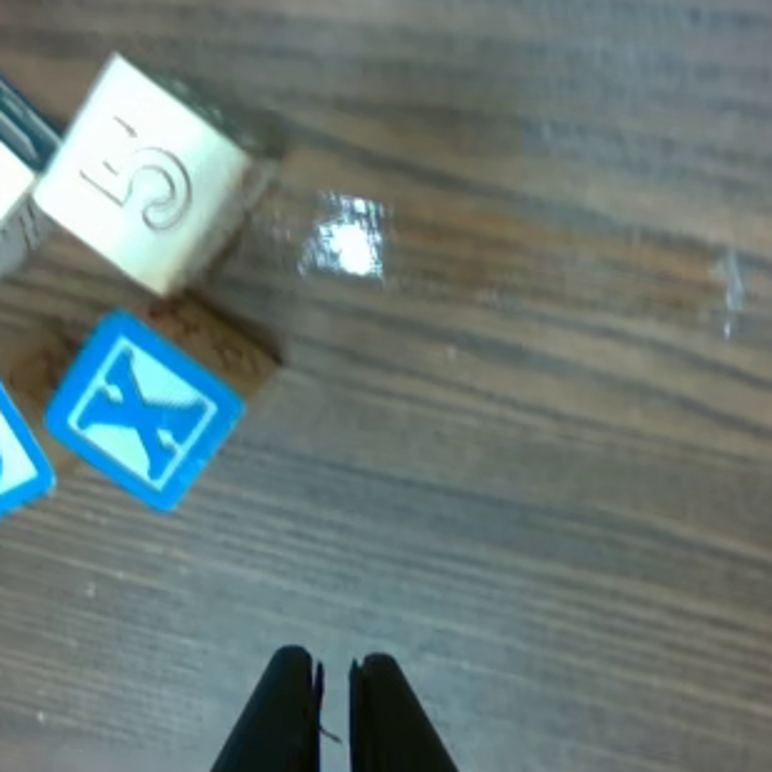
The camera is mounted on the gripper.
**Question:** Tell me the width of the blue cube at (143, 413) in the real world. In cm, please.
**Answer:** 3.1 centimetres

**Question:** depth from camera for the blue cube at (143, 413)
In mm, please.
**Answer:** 154 millimetres

